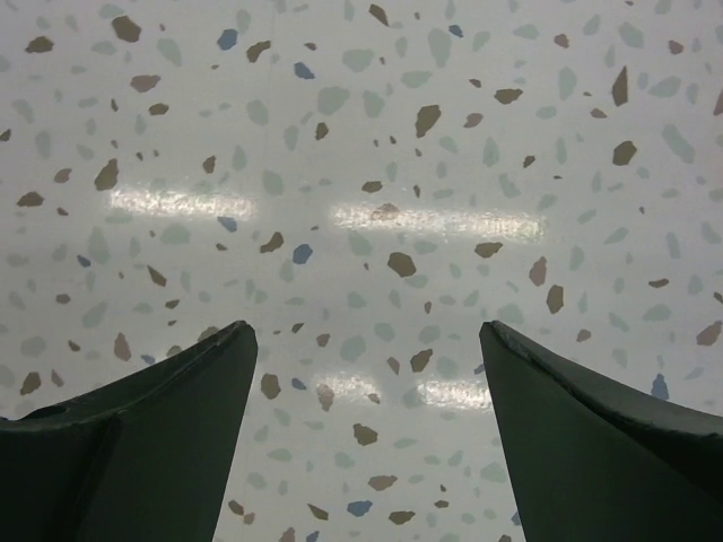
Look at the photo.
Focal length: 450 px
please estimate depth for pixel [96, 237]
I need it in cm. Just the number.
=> 32
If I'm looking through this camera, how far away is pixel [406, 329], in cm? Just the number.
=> 32
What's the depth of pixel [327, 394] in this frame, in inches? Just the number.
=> 13
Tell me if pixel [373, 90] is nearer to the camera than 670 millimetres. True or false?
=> true
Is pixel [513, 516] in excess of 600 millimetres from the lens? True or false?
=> false
